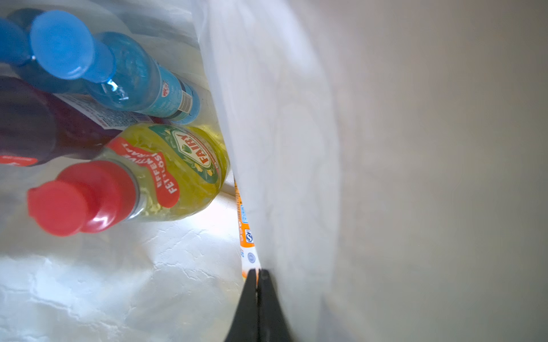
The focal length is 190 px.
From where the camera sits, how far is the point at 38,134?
12.0 centimetres

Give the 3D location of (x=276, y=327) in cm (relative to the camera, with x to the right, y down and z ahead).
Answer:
(0.5, 4.7, 6.2)

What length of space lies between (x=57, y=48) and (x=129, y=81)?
39 millimetres

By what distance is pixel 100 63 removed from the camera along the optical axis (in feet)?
0.393

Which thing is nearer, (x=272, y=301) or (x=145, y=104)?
(x=272, y=301)

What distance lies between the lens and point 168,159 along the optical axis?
0.142 m

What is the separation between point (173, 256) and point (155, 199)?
7.90 inches

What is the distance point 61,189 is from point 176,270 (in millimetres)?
261

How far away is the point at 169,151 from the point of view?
0.146 m

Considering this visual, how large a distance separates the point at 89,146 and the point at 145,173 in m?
0.068

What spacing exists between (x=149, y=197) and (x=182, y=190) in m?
0.027

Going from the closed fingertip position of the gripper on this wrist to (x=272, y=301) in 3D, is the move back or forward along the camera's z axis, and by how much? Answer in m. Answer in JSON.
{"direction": "back", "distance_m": 0.022}

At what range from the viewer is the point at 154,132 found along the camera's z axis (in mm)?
150

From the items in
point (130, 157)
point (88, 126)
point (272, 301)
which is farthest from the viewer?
point (88, 126)

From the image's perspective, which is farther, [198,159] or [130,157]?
[198,159]

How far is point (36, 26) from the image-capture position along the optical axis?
0.104 meters

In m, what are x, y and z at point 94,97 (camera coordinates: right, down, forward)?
(-0.126, -0.052, 0.144)

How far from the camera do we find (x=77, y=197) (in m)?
0.074

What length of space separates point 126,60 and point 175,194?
97 mm

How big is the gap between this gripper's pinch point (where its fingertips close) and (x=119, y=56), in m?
0.167

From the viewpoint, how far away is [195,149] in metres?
0.169

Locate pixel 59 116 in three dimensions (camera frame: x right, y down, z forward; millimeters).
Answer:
(-137, -35, 130)

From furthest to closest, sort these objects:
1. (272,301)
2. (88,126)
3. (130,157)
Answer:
(88,126) > (130,157) > (272,301)

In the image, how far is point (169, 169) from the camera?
0.141m

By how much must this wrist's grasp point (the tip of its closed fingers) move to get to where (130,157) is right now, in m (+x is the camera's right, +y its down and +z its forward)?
(-0.086, -0.059, 0.030)

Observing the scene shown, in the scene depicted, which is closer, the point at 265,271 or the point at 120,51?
the point at 265,271
